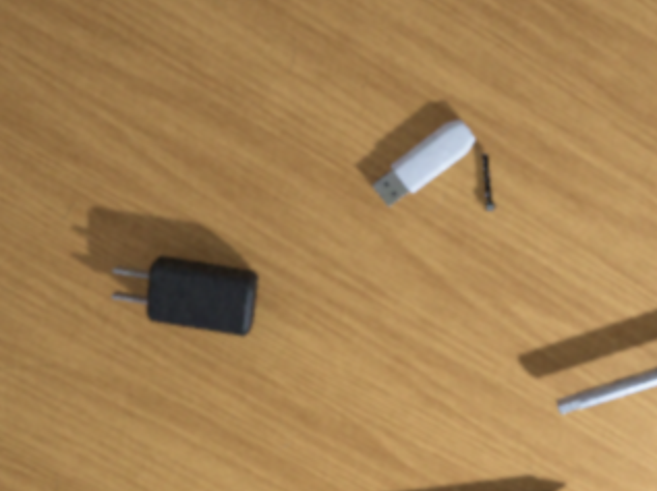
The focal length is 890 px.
The depth of the USB stick located at (423, 162) is 38.3cm.
A straight line from the plug located at (195, 295) to the USB stick located at (423, 162) would be 11.6cm long.
The 3D distance between pixel (214, 214) and the bolt located at (488, 185) comes to 12.3cm.
